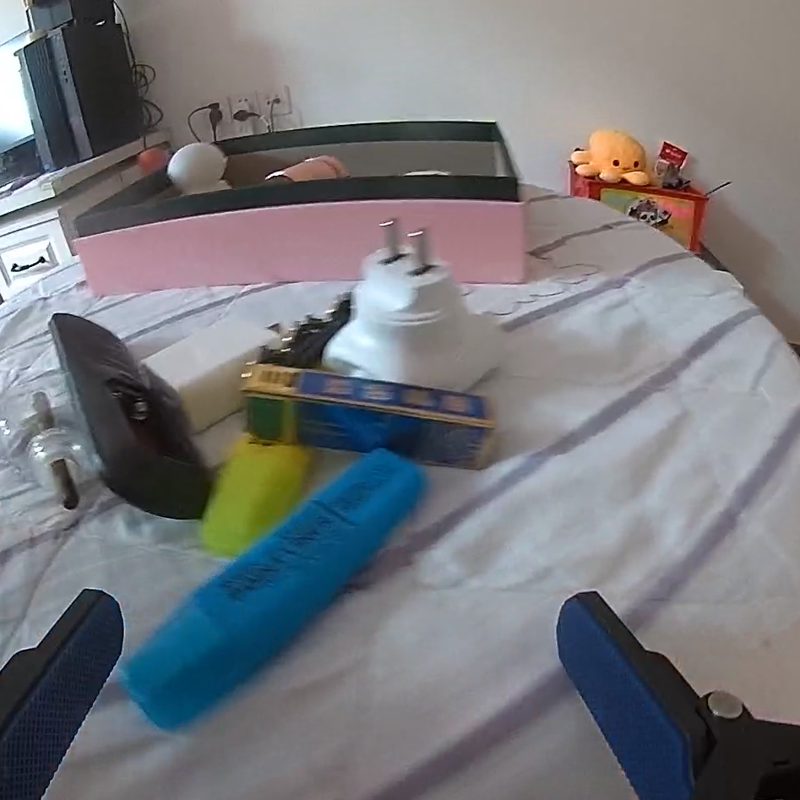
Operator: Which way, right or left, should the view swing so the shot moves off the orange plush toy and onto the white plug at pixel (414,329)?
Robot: left
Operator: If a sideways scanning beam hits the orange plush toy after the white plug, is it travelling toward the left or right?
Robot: right
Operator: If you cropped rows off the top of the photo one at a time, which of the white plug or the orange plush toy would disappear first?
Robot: the orange plush toy
